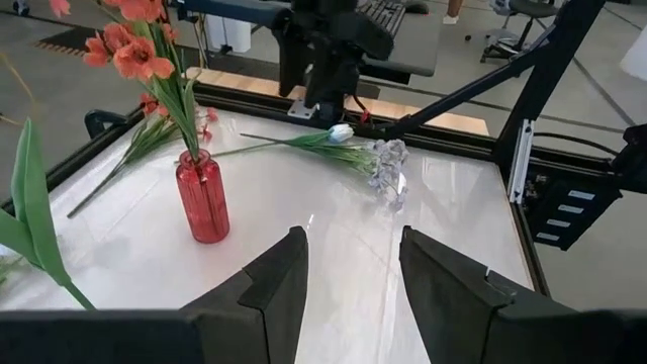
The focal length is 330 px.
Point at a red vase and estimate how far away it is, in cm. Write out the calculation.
Location: (198, 177)
Endpoints: (182, 200), (223, 192)
Size in pixels = √((223 − 182)² + (200 − 192)²) = 42 px
Actual size ≈ 4.8 cm
Depth = focal length × actual size / size in pixels = 330 × 4.8 / 42 = 37.7 cm
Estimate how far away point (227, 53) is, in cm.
306.5
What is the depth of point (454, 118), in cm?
75.9
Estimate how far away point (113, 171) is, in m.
0.535
